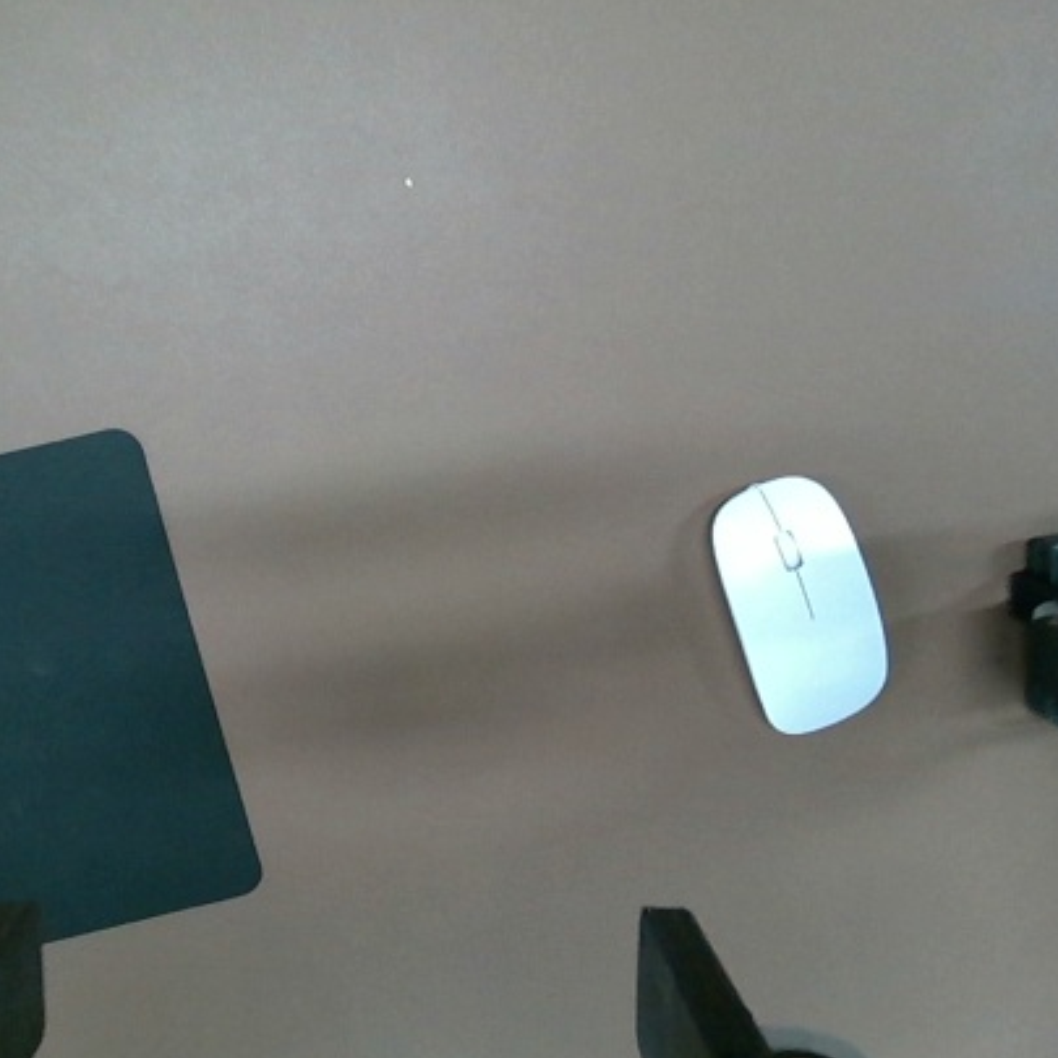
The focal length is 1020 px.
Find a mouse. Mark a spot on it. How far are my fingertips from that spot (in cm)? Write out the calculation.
Where the fingertips would meet: pixel (341, 929), depth: about 16.4 cm
Mouse: pixel (782, 542), depth: about 41.2 cm
Forward = object depth - fingertip depth = 41.2 - 16.4 = 24.8 cm
Right of the fingertips: about 16.4 cm
Down from the fingertips: about -6.4 cm
Straight-line distance = sqrt(forward^2 + right^2 + down^2) = sqrt(24.8^2 + 16.4^2 + (-6.4)^2) = 30.4 cm
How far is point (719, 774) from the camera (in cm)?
45.0
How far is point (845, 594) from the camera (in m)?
0.417
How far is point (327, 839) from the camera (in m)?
0.438
